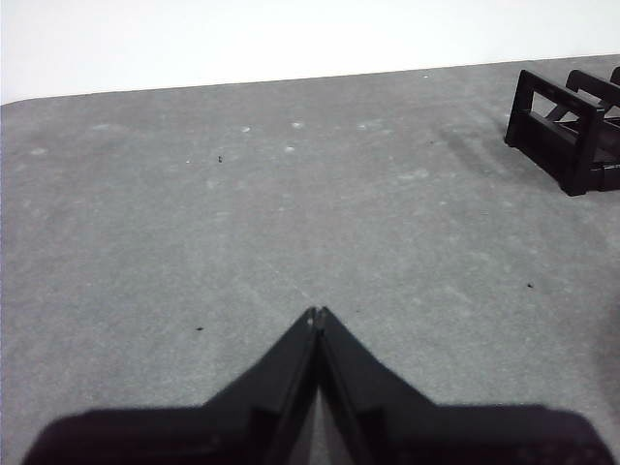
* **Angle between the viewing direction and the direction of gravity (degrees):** 54°
